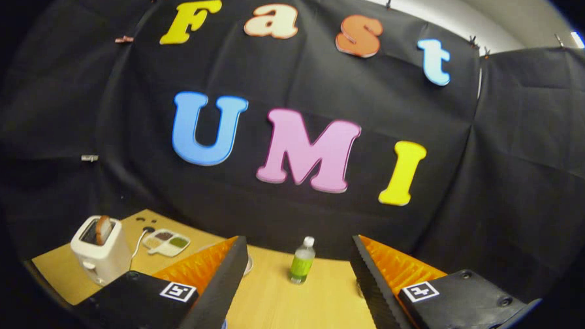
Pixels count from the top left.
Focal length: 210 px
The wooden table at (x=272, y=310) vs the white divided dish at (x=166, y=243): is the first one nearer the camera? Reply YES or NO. YES
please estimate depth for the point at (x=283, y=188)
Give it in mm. Approx. 839 millimetres
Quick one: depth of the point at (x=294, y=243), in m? Approx. 0.878 metres
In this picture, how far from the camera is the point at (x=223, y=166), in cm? Approx. 84.1 centimetres
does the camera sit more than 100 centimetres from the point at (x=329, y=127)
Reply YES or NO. NO
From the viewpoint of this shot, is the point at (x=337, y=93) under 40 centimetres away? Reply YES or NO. NO
